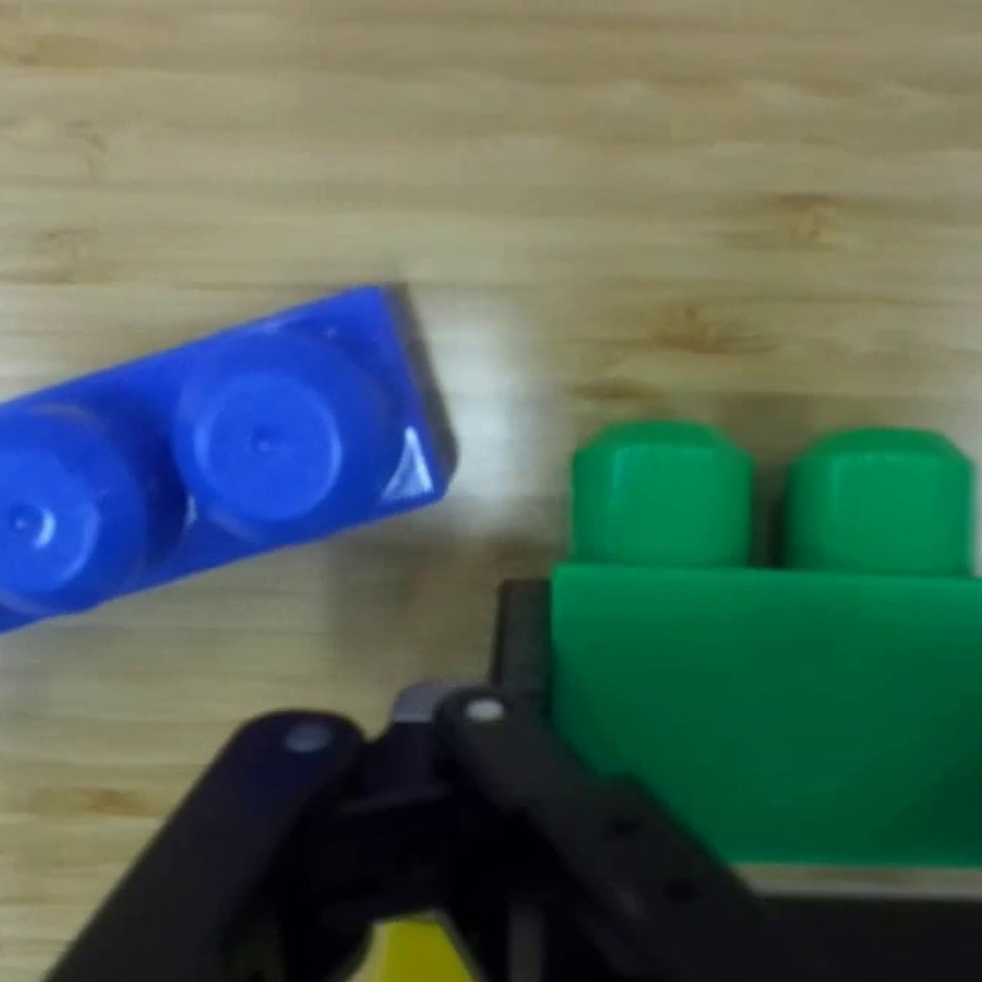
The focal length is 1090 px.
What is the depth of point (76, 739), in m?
0.183
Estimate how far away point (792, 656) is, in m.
0.142
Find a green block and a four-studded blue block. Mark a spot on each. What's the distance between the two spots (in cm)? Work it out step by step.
Green block: pixel (803, 696), depth ≈ 14.2 cm
Four-studded blue block: pixel (248, 443), depth ≈ 13.3 cm
Gap in the image plane ≈ 7.7 cm
Depth gap = 14.2 - 13.3 = 0.9 cm
Distance = sqrt(gap in the image plane^2 + depth gap^2) = sqrt(7.7^2 + 0.9^2) = 7.8 cm
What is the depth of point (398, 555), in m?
0.176
